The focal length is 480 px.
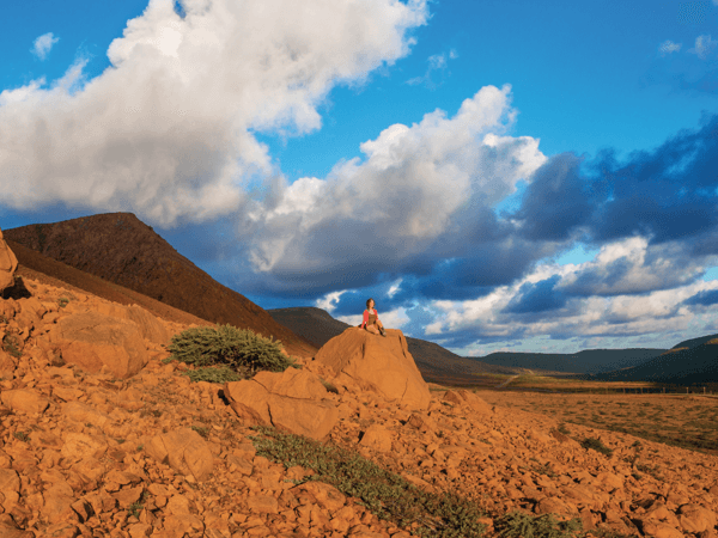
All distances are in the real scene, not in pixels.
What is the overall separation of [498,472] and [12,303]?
36.7 ft

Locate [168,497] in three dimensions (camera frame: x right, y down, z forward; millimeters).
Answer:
(-2421, 2901, 5816)

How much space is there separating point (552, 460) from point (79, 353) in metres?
10.5

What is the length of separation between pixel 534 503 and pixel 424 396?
232 inches

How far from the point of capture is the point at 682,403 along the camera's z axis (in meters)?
48.6

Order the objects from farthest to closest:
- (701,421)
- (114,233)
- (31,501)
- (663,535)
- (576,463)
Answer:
(114,233), (701,421), (576,463), (663,535), (31,501)

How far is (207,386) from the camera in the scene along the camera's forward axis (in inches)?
393

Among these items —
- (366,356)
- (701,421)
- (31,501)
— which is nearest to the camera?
(31,501)

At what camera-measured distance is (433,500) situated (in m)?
7.35

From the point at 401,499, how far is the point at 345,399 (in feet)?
15.0

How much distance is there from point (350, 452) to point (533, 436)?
21.2ft

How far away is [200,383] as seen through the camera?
10.1 metres

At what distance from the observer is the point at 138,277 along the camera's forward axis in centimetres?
7031

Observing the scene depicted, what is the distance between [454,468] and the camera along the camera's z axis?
346 inches

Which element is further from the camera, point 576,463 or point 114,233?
point 114,233

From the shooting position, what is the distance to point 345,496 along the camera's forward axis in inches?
268

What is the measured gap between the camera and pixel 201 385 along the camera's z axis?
32.8ft

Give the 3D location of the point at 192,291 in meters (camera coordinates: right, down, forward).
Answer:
(-25.74, 3.44, 71.02)

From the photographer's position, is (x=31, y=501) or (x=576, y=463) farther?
(x=576, y=463)

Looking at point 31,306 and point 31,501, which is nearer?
point 31,501

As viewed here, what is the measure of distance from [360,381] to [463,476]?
5043 mm

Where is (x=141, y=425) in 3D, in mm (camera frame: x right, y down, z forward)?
(-3370, 2422, 7082)

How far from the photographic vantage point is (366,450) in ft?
29.3
